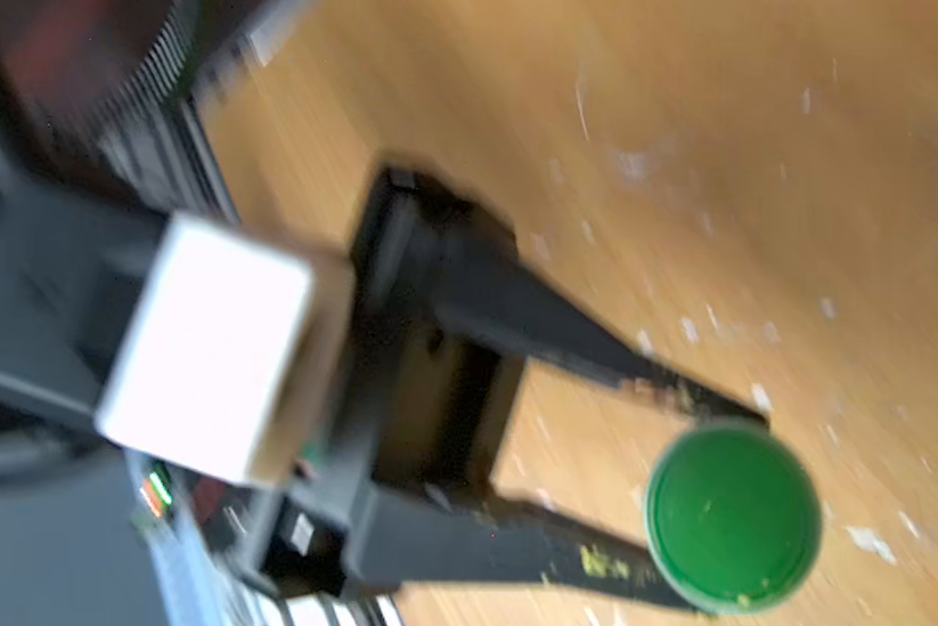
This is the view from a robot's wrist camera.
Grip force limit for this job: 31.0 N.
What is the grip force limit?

31.0 N

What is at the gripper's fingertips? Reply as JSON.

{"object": "round green cap-like object", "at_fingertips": true}

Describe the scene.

A black two-fingered gripper is over a wood-coloured surface scattered with small pale flecks, with a round green object at its fingertips. A white-topped block sits near the base of the gripper. The image is blurry, with dark and striped shapes along the left side.

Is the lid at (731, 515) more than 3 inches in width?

no

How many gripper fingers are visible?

Two gripper fingers are visible.

